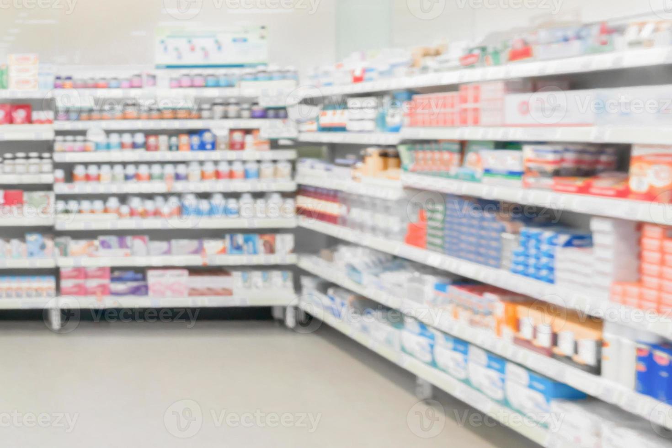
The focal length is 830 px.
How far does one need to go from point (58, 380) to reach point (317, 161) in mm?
2440

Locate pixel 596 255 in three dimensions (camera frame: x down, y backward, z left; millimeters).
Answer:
(129, -3348, -1054)

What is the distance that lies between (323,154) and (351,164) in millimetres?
1018

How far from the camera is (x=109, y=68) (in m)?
7.00

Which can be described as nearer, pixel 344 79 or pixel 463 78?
pixel 463 78

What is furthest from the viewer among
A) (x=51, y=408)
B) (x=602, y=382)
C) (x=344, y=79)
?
(x=344, y=79)

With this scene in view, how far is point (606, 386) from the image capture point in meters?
3.25

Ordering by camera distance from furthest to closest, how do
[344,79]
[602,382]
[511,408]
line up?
[344,79], [511,408], [602,382]

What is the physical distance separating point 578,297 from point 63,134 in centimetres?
519

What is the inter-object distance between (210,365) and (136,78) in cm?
235

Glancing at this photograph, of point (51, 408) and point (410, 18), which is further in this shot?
point (410, 18)

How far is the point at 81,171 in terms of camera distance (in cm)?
649

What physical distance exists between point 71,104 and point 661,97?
4687 mm

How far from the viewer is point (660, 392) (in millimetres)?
2988

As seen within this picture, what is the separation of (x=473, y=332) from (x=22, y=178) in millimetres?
3930

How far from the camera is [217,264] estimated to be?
21.5 feet

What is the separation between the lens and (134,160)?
6457 mm

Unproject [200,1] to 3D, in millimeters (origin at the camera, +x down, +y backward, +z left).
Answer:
(-1918, -7133, 1165)

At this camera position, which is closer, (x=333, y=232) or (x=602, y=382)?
(x=602, y=382)

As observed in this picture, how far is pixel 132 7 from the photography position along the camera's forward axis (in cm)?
701

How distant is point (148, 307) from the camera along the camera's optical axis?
23.3 ft

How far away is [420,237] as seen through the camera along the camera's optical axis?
4816 mm

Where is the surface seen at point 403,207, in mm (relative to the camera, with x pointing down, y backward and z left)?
(-99, -5066, -413)
